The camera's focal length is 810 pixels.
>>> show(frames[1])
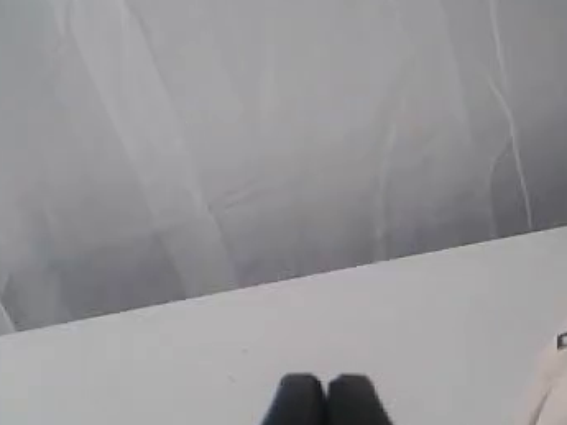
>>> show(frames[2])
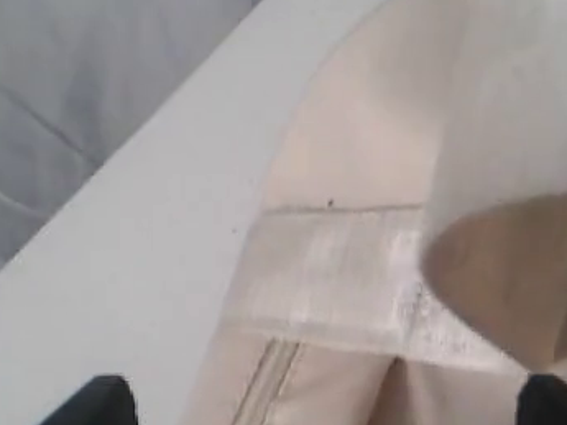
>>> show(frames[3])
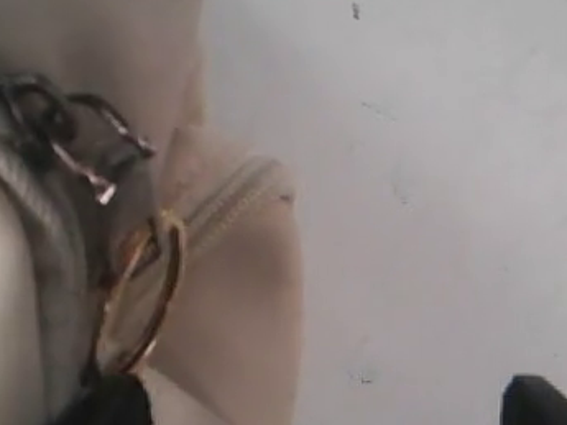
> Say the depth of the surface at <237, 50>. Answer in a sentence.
The distance between the camera and the surface at <237, 50> comes out to 289 mm.
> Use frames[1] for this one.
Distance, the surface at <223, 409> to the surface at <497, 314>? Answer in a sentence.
The segment joining the surface at <223, 409> and the surface at <497, 314> has a length of 225 mm.
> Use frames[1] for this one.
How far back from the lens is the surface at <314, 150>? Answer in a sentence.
The surface at <314, 150> appears at a camera distance of 805 mm.
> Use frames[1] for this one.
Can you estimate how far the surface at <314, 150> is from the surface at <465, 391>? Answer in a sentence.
The distance separating the surface at <465, 391> and the surface at <314, 150> is roughly 333 mm.
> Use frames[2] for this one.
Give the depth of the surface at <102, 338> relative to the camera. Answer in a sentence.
The distance between the lens and the surface at <102, 338> is 365 mm.
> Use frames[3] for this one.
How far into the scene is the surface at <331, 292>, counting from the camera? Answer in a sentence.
From where the picture was taken, the surface at <331, 292> is about 266 mm away.
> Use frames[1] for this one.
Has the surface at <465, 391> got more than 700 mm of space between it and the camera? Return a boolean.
false
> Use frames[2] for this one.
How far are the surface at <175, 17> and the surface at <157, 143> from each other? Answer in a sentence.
distance from the surface at <175, 17> to the surface at <157, 143> is roughly 99 mm
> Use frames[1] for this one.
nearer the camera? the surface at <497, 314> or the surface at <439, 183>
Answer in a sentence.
Comparing the surface at <497, 314> with the surface at <439, 183>, the nearer to the camera is the surface at <497, 314>.
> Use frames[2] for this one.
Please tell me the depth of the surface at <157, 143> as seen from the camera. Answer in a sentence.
The range from the camera to the surface at <157, 143> is 416 mm.
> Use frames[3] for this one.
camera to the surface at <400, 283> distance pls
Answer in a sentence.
The surface at <400, 283> is at a depth of 277 mm.
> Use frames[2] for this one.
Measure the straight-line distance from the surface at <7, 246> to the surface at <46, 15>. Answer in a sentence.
A straight line from the surface at <7, 246> to the surface at <46, 15> would be 150 mm long.
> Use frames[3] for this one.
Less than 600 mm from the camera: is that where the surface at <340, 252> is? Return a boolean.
true
